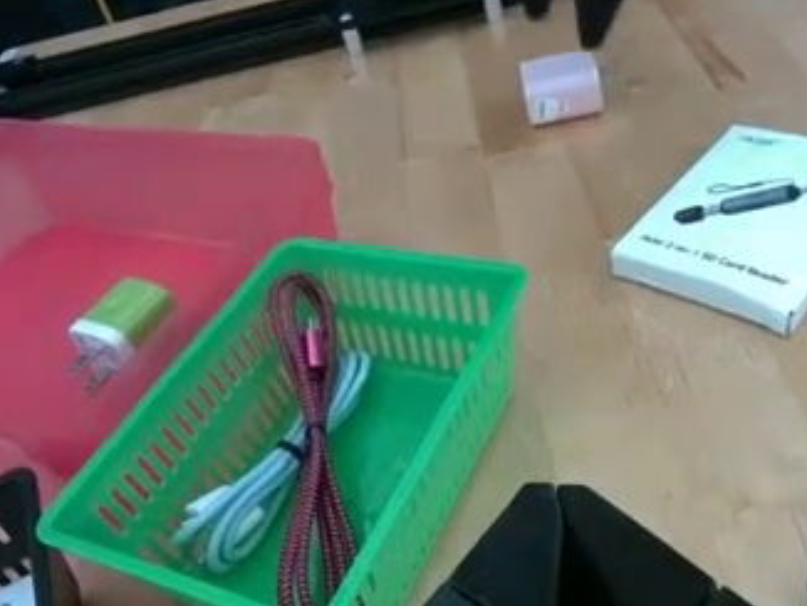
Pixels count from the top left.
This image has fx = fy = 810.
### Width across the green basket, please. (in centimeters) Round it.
11

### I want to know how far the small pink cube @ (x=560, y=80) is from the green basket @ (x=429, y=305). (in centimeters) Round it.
21

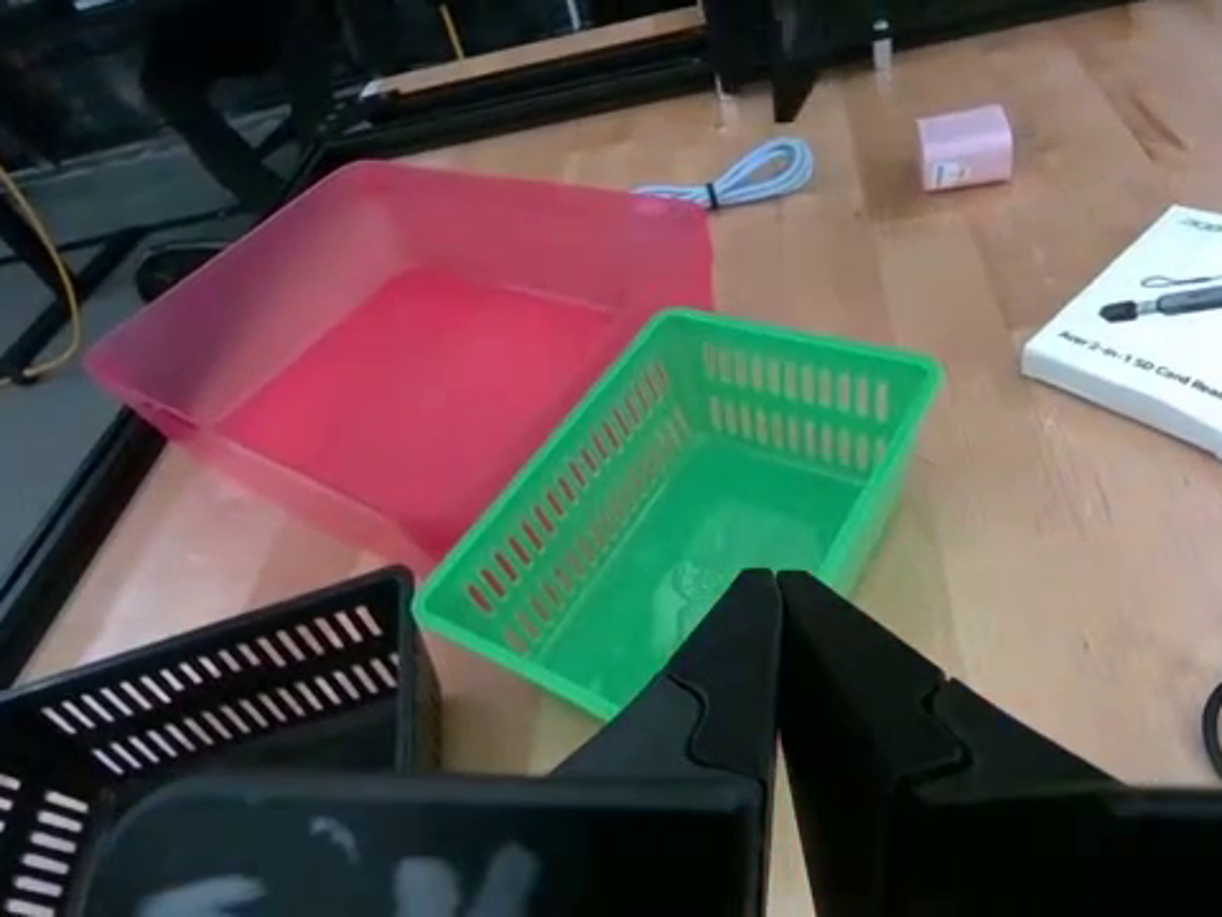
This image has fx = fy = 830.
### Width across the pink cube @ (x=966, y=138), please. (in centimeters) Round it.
4

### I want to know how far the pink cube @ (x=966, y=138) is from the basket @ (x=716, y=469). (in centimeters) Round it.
23

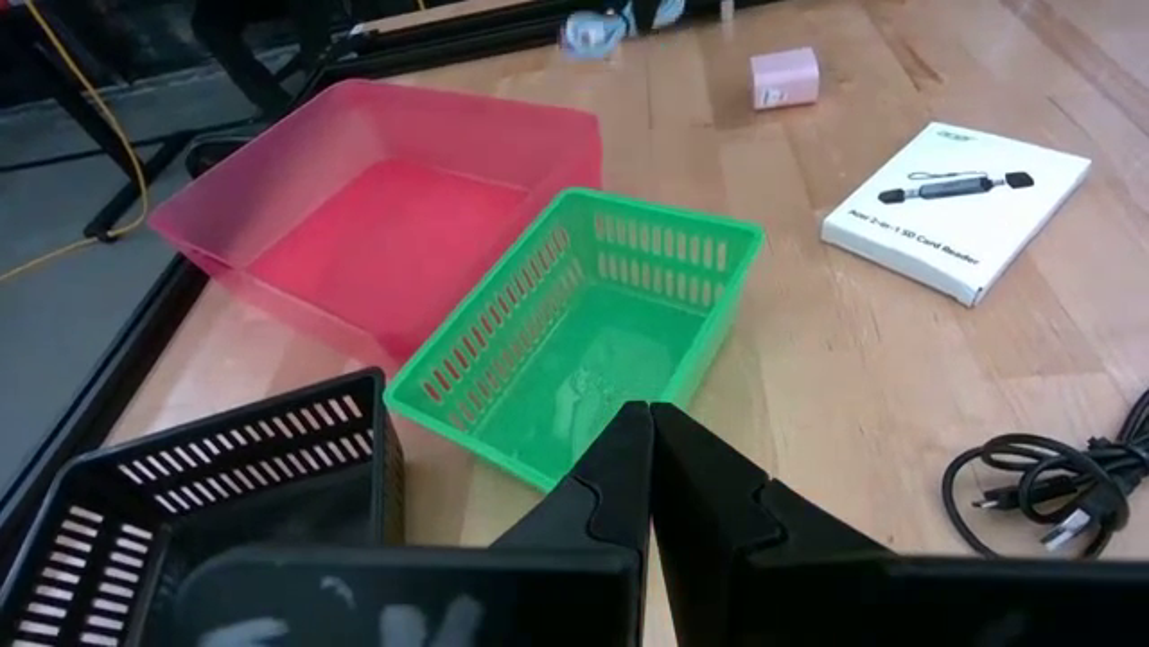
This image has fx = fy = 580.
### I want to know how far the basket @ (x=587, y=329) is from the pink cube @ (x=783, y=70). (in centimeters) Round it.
25

